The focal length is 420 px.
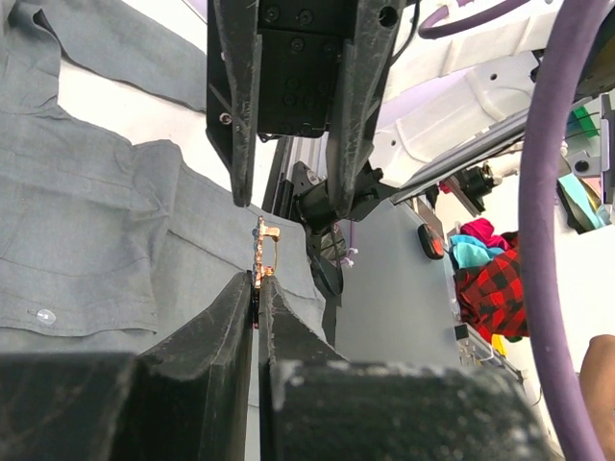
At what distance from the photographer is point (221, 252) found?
1.490ft

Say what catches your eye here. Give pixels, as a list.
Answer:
- brooch (262, 252)

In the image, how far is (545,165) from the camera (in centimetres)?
8.7

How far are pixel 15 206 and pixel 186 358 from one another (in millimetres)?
312

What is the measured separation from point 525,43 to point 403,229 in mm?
579

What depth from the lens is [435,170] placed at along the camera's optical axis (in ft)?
2.650

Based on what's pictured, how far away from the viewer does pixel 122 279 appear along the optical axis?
1.018 ft

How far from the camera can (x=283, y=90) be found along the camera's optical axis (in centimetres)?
20.0

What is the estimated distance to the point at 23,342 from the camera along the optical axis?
0.756 feet

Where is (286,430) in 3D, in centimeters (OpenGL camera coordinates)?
(-0.2, -1.5, -3.0)

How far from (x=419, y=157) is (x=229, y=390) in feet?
1.502

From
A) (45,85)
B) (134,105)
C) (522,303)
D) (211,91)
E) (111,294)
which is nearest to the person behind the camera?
(211,91)

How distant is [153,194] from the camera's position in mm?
399

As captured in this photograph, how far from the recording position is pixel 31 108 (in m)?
0.347

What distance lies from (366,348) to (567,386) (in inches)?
21.06

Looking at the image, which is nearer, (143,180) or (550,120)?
(550,120)

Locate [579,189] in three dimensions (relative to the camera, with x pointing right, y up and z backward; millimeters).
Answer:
(1593, 239, -2571)

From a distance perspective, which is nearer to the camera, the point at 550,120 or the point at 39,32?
the point at 550,120
